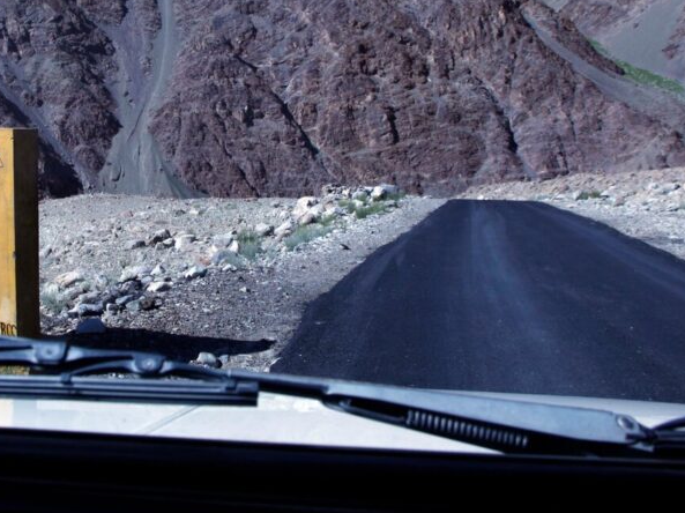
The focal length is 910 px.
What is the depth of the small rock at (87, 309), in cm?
961.7
